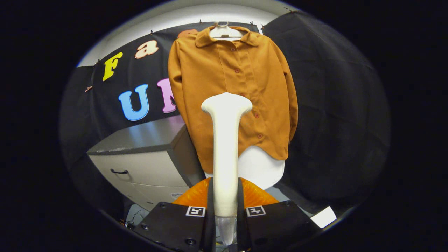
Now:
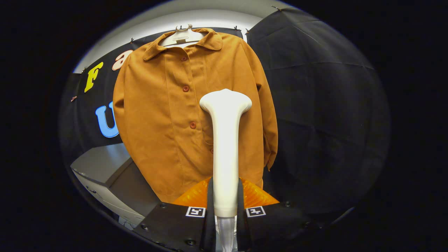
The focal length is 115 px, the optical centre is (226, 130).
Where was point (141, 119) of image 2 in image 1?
[200, 90]
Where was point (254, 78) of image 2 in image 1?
[282, 67]
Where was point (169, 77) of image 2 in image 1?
[223, 61]
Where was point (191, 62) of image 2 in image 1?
[239, 52]
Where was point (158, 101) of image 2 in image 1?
[216, 78]
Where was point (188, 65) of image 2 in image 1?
[237, 54]
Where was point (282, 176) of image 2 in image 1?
[296, 154]
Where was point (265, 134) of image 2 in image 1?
[290, 108]
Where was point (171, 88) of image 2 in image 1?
[226, 69]
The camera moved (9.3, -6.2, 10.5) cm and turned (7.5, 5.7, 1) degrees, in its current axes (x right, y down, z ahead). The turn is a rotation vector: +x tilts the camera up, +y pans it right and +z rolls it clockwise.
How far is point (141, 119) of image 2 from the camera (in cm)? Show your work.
Match in image 1: (200, 90)
Lens distortion: too large to triangulate
Depth ≈ 22.0 cm
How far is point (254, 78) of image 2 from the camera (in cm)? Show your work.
Match in image 1: (282, 67)
Lens distortion: too large to triangulate
Depth ≈ 28.3 cm
